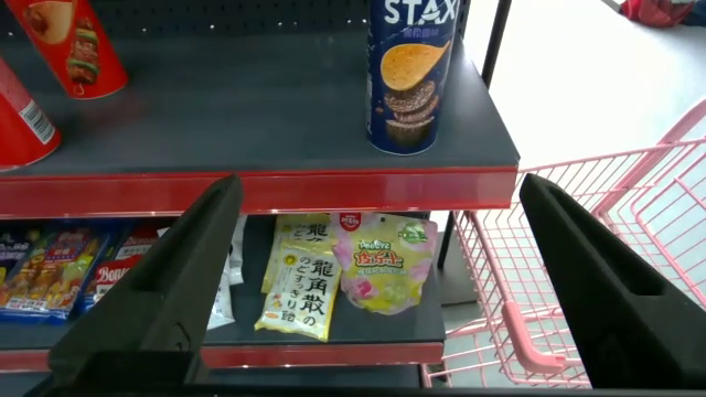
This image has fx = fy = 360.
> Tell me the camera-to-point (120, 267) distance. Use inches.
27.7 inches
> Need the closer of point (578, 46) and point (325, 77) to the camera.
point (325, 77)
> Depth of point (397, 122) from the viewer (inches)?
11.6 inches
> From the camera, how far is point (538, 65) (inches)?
93.2 inches
